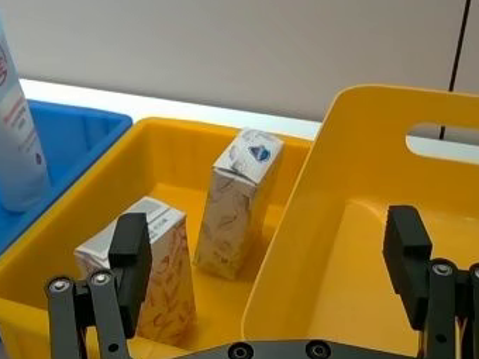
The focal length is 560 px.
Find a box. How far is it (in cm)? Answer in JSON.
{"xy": [245, 165], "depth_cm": 37.9}
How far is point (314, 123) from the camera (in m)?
0.615
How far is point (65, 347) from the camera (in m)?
0.141
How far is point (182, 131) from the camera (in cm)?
48.2
